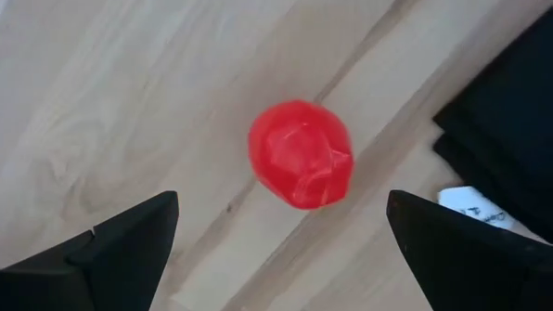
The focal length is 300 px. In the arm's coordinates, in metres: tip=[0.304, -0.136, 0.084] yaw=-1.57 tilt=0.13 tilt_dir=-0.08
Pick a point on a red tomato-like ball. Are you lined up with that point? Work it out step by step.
Red tomato-like ball: pixel (302, 161)
Where the gripper would land: (277, 172)
Offset right in the image ~ 0.013 m
Offset up in the image ~ 0.006 m
Image right, in the arm's axes = (cos(yaw), sin(yaw)) = (cos(-1.57), sin(-1.57)) = (0.001, -1.000)
Image up, in the arm's axes = (-sin(yaw), cos(yaw)) = (1.000, 0.001)
Move = offset right * image right + offset up * image up = 0.013 * (0.001, -1.000) + 0.006 * (1.000, 0.001) = (0.006, -0.013) m
Target = tip + move = (0.304, -0.136) + (0.006, -0.013) = (0.310, -0.149) m
Length of the move = sqrt(0.006**2 + (-0.013)**2) = 0.014 m
Lined up (within 0.02 m)? 0.014 < 0.02, so yes
